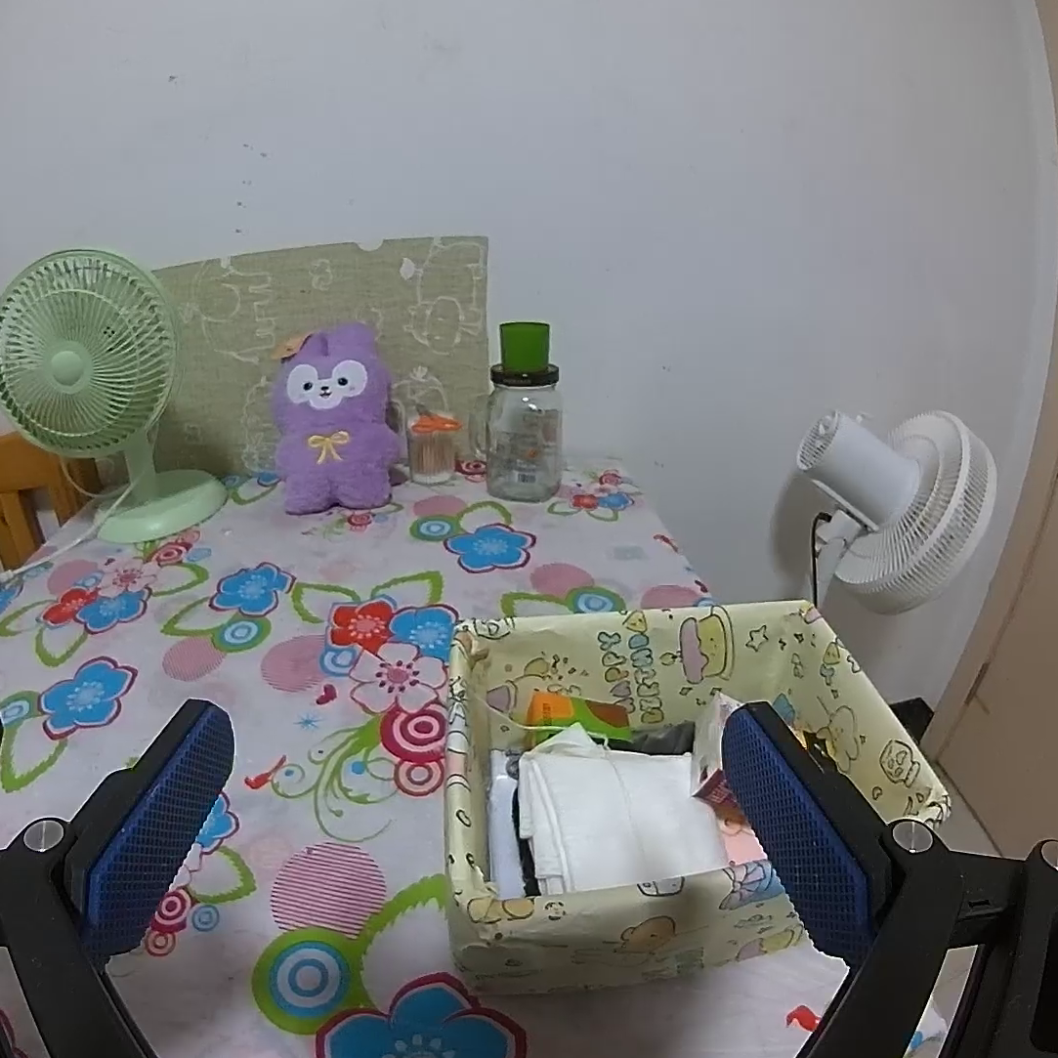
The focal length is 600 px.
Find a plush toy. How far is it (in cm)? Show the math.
Position in the image: (336, 451)
Edges: (278, 428), (385, 411)
Apparent span = sqrt((385 - 278)**2 + (428 - 411)**2) = 108 px
Physical span ~ 12.1 cm
Depth = focal length * physical span / apparent span = 600 * 12.1 / 108 = 67.2 cm
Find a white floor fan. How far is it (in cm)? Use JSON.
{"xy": [911, 495], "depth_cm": 61.7}
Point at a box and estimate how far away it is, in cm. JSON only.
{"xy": [662, 662], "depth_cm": 30.1}
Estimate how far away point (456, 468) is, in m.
0.74
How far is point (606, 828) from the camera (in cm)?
20.0
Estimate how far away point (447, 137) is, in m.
0.59
